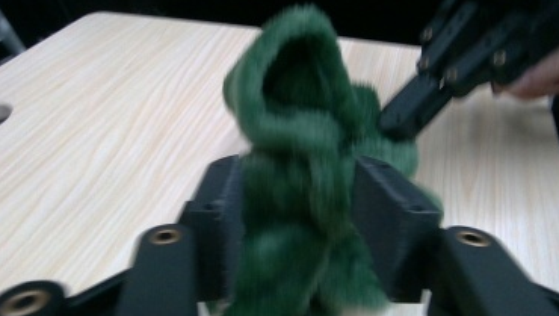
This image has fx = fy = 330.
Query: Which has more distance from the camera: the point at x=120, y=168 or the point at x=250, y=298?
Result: the point at x=120, y=168
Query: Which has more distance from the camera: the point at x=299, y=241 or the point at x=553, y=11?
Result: the point at x=553, y=11
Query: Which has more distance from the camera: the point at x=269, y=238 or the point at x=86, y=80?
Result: the point at x=86, y=80
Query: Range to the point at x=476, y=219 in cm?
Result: 22.5 centimeters
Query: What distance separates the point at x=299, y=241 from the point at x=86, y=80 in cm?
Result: 34.5 centimeters
